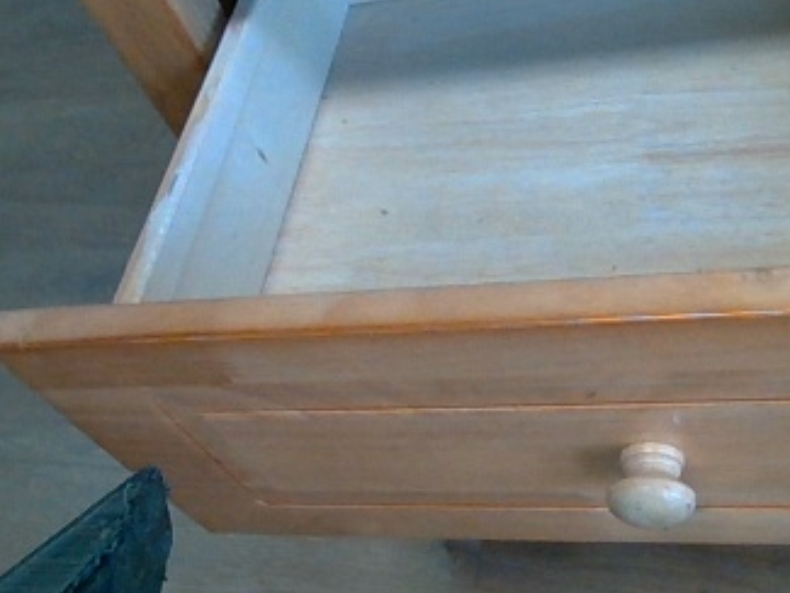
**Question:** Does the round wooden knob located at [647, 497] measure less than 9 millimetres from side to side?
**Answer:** nope

